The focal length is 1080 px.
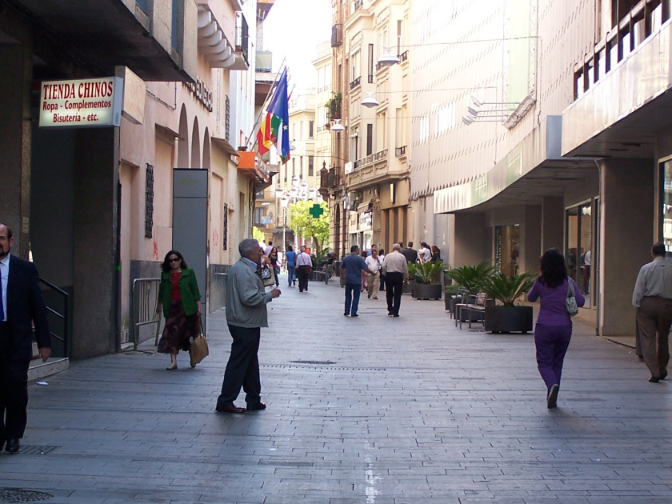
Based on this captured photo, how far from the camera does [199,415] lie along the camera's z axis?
34.0 feet

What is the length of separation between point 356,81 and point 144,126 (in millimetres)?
42504

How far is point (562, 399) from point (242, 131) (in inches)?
1059

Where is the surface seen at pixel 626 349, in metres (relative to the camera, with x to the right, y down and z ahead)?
(4.74, 1.59, 17.57)

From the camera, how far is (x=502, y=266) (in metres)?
37.2

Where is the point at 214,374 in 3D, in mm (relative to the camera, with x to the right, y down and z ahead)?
(-1563, 1564, 13928)

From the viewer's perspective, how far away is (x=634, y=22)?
16885 millimetres

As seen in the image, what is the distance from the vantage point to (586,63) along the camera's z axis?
2121 centimetres

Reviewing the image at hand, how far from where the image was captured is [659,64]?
12407mm

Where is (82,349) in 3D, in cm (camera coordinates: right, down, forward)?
(-363, 139, 1558)

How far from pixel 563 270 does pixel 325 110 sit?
67.9m

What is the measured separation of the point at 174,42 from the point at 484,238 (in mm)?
28184

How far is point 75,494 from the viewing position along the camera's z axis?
6.92m

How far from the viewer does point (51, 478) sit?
24.3 feet

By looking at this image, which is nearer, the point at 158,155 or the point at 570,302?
the point at 570,302

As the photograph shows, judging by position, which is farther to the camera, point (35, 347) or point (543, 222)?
point (543, 222)

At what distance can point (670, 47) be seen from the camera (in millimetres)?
11939

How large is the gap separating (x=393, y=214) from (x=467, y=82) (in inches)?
615

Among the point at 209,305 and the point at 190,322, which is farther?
the point at 209,305

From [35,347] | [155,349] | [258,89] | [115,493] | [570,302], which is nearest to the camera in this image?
[115,493]

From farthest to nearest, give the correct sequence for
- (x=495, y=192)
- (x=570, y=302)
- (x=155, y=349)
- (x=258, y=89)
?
(x=258, y=89), (x=495, y=192), (x=155, y=349), (x=570, y=302)

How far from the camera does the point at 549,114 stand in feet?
85.9

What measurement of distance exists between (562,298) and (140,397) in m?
4.59
